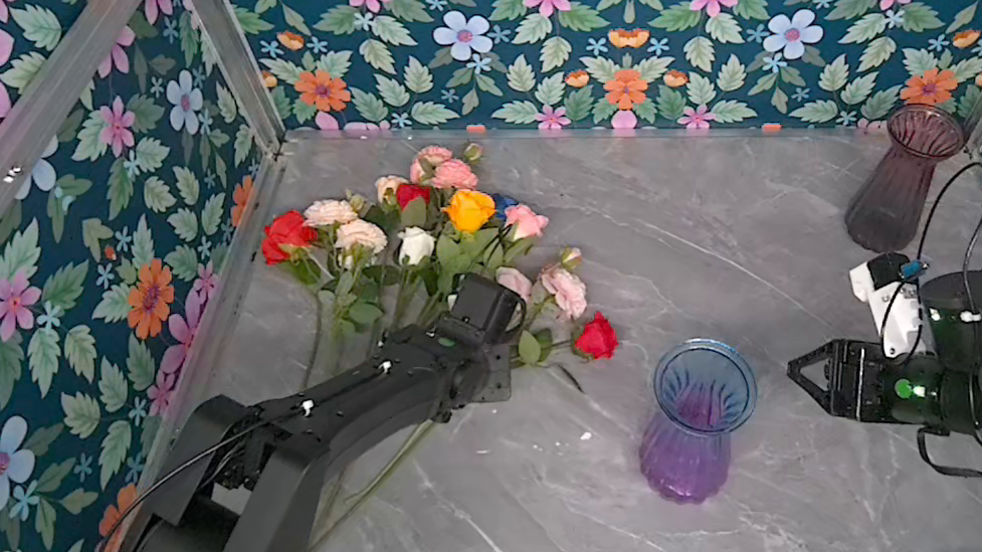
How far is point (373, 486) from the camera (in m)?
0.86
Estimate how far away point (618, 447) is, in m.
0.90
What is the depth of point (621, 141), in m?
1.22
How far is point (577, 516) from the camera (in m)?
0.85
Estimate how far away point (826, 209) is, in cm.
112.3
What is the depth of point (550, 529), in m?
0.84
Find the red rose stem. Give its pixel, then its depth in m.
(596, 340), 0.945 m
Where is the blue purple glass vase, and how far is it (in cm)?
(707, 389), 77.0 cm
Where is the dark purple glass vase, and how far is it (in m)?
(886, 213), 1.062 m
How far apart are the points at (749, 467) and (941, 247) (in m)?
0.46
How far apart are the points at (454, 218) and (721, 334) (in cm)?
39.9
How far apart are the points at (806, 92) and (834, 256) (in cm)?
28.8
